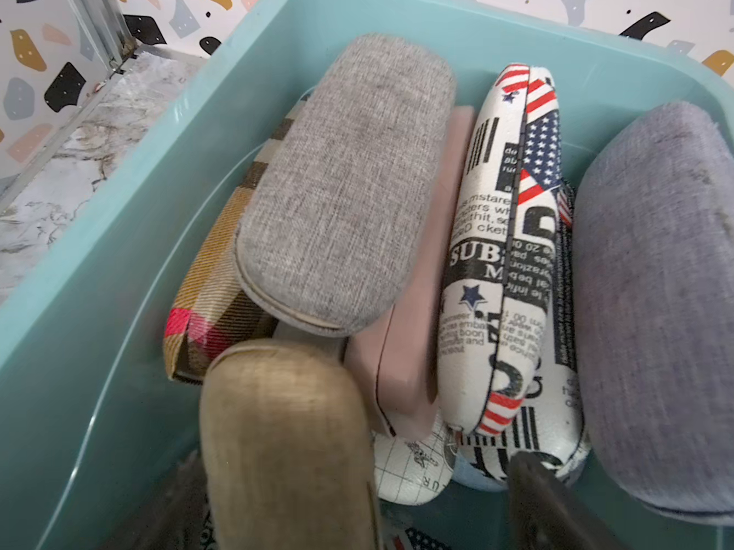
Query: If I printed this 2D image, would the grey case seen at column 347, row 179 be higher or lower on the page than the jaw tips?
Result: The grey case seen at column 347, row 179 is higher in the 2D image.
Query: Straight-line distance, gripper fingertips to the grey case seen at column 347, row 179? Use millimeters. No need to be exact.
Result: About 85 mm straight-line.
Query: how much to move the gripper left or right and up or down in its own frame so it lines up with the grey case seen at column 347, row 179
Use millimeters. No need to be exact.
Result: To line the gripper up with the grey case seen at column 347, row 179 in its own frame, it should move 2 mm to the left and 55 mm up.
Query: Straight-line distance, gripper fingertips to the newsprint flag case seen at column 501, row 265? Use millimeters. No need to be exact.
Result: About 79 mm straight-line.
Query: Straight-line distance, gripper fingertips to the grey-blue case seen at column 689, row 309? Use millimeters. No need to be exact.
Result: About 109 mm straight-line.
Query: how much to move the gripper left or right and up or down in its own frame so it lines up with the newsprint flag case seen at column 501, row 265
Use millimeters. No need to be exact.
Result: Move the gripper 51 mm to the right and 30 mm up.
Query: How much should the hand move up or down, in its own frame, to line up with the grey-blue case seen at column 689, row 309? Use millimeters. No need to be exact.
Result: The gripper's vertical error to the grey-blue case seen at column 689, row 309, expressed in its own frame, is 27 mm up.
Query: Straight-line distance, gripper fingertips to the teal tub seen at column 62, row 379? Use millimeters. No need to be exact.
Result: About 89 mm straight-line.
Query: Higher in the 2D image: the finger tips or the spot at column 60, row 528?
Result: In the 2D image, the finger tips appear higher than the spot at column 60, row 528.
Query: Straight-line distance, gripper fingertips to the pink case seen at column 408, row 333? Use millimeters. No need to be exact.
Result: About 54 mm straight-line.
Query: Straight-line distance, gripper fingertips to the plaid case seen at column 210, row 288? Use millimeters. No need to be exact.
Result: About 80 mm straight-line.
